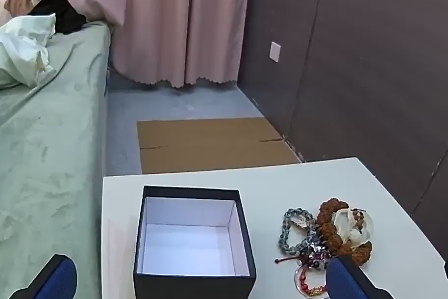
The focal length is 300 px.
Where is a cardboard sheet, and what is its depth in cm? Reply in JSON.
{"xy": [222, 143], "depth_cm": 133.7}
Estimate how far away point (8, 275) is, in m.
0.260
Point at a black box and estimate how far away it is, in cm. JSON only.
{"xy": [192, 256], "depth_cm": 31.6}
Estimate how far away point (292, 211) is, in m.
0.378
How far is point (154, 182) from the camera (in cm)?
41.0
